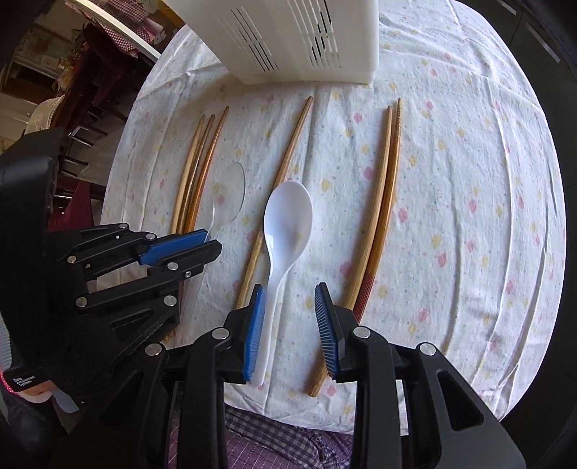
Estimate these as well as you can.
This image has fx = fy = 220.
Is it the case that the surface at <105, 213> lies farther from the camera than the surface at <286, 59>?
A. Yes B. No
A.
Is it the case that the surface at <332, 424> lies farther from the camera than the surface at <176, 79>?
A. No B. Yes
A.
Estimate how far from the lens the surface at <312, 314> is.
A. 0.286 meters B. 0.154 meters
B.
